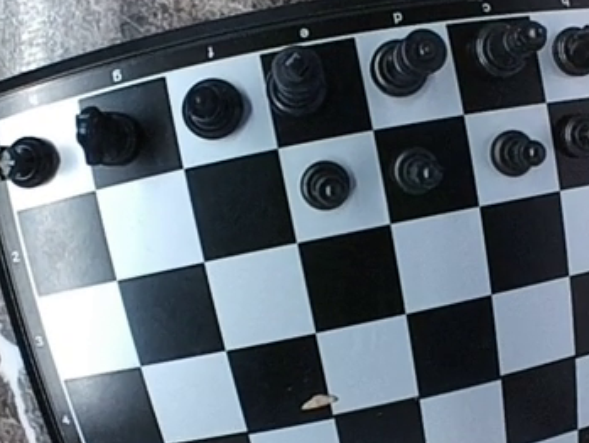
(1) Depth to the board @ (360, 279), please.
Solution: 0.192 meters
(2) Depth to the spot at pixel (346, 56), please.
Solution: 0.184 meters
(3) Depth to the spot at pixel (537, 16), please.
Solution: 0.183 meters
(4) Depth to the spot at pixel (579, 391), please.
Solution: 0.199 meters
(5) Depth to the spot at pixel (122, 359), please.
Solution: 0.195 meters
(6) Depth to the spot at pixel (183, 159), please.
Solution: 0.187 meters
